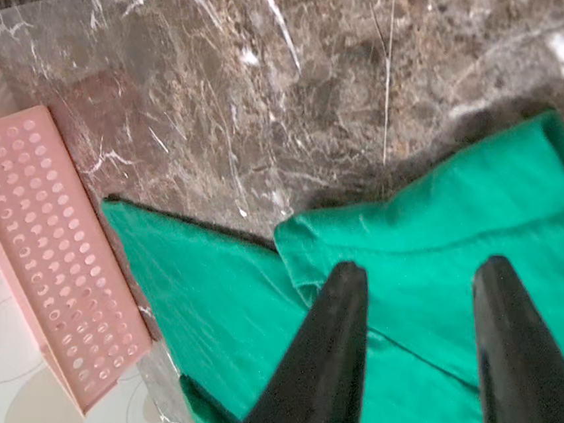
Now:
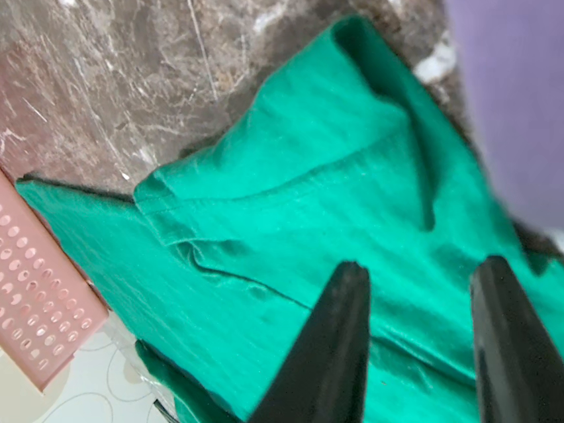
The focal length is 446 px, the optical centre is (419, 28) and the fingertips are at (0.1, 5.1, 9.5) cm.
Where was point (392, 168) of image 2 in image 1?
out of view
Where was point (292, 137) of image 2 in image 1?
[472, 204]
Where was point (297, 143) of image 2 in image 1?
[475, 209]
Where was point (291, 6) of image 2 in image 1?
[495, 104]
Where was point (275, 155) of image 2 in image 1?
[452, 218]
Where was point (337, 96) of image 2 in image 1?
[532, 176]
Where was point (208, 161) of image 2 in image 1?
[380, 217]
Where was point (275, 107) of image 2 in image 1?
[465, 179]
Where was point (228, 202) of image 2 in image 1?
[383, 254]
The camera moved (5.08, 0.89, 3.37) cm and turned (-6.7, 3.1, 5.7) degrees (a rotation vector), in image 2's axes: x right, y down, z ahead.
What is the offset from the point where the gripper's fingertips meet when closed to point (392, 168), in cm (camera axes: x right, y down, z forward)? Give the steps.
In image 1: out of view, so can't triangulate
Estimated depth ≈ 11.0 cm
Right of the camera ≈ -0.7 cm
Down from the camera ≈ 3.2 cm
From the fingertips = (right, down, depth) - fingertips = (-0.7, 3.2, 11.0) - (0.1, 5.1, 9.5) = (-0.8, -1.9, 1.5) cm
Would closing now pinch that exact spot? no
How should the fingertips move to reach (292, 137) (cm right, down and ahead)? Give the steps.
In image 1: (472, 204)
Lens distortion: small
Without the rotation = (472, 204) rotated by (6.7, -3.1, -5.7) degrees = (460, 141)
Disparity in x = 460 - 292 = 168 px
Pixels from centre = 460 - 419 = 41 px
Depth = (focal length × move right - pixels from centre × move ahead) / disparity = (446 × 5.08 - 41 × 3.37) / 168 = (2265.68 - 138.17) / 168 = 2127.51 / 168 = 12.7 cm
Right of the camera ≈ -3.6 cm
Down from the camera ≈ 2.9 cm
From the fingertips = (right, down, depth) - fingertips = (-3.6, 2.9, 12.7) - (0.1, 5.1, 9.5) = (-3.7, -2.2, 3.2) cm
Would closing now pinch that exact spot? no
